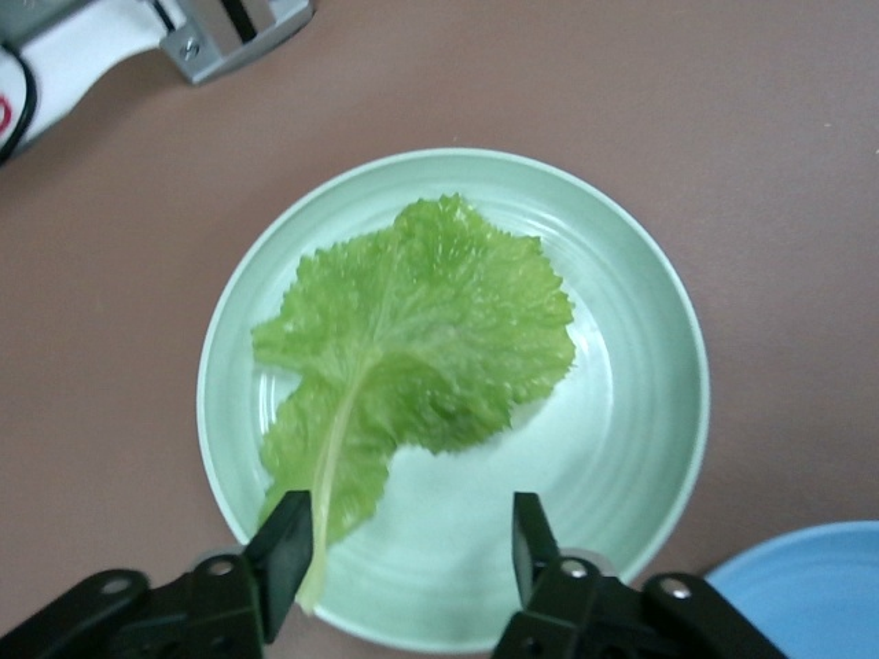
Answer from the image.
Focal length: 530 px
Input: Which half of the frame is the better place to drop a tool that must not touch the part of the green plate at [632, 413], right or left?
Options: left | right
Output: left
Input: Which image direction, left or right, takes a centred tool toward the green plate at [632, 413]?
Options: left | right
Output: right
